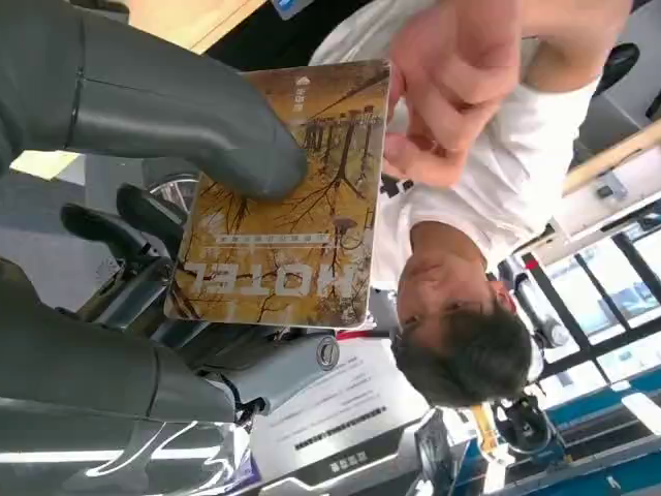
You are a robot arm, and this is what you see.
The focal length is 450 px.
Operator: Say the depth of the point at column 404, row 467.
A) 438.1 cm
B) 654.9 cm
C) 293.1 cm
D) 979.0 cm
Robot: B
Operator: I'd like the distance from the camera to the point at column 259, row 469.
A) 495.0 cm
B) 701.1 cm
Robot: B
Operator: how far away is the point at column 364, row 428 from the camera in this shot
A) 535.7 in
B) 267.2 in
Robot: B
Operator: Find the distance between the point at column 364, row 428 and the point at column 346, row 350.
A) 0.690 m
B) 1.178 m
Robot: B
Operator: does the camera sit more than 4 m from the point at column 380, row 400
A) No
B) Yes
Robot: B
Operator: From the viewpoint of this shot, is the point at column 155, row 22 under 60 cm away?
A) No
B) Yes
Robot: B
